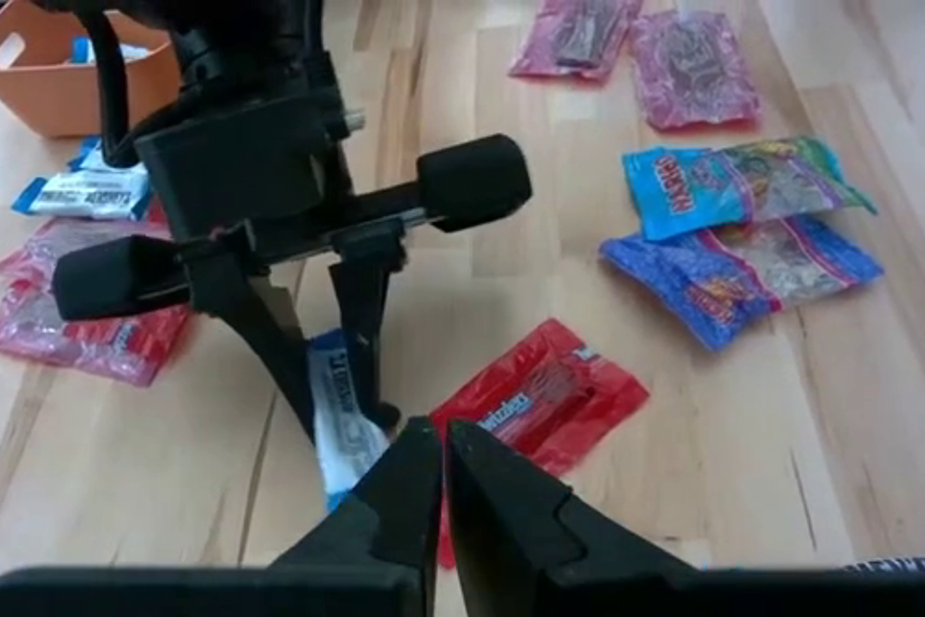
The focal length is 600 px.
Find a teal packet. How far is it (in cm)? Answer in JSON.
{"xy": [765, 181], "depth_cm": 27.6}
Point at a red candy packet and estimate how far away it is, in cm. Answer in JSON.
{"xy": [552, 396], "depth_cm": 24.7}
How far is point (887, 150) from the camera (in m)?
0.29
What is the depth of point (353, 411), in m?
0.24
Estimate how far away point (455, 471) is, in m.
0.09
